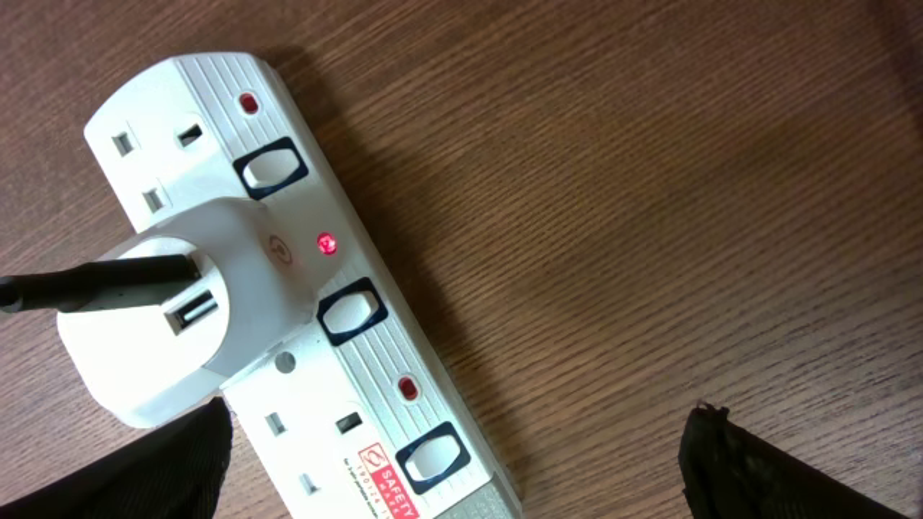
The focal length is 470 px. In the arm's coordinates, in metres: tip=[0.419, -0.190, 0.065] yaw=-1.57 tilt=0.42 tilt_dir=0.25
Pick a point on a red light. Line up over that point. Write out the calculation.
Red light: pixel (325, 238)
Spot straight below the gripper: (480, 352)
Gap right in the picture ≈ -0.049 m
Gap up in the picture ≈ 0.040 m
Picture right, in the arm's axes = (cos(yaw), sin(yaw)) = (cos(-1.57), sin(-1.57)) = (0.001, -1.000)
Picture up, in the arm's axes = (-sin(yaw), cos(yaw)) = (1.000, 0.001)
Move = gap right * picture right + gap up * picture up = -0.049 * (0.001, -1.000) + 0.040 * (1.000, 0.001) = (0.040, 0.049) m
Target = tip + move = (0.419, -0.190) + (0.040, 0.049) = (0.459, -0.141) m
Length of the move = sqrt(0.040^2 + 0.049^2) = 0.063 m
Lined up already (within 0.02 m)? 0.063 >= 0.02, so no
